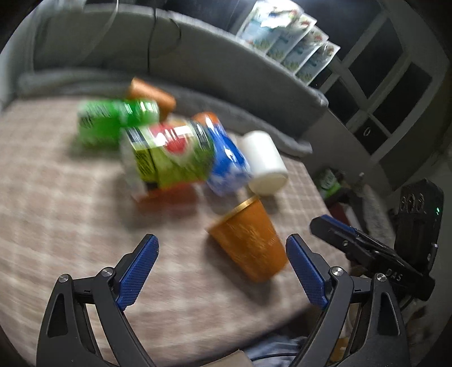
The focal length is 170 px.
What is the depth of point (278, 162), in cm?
26.6
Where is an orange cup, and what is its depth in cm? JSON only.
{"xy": [245, 233], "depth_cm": 16.5}
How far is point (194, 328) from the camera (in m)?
0.128
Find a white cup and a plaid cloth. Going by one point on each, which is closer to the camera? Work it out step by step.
White cup: pixel (256, 145), depth ≈ 28.0 cm
Plaid cloth: pixel (187, 302), depth ≈ 14.4 cm
Compare the depths: 14.4 < 28.0
Closer: plaid cloth
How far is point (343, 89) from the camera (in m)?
1.095
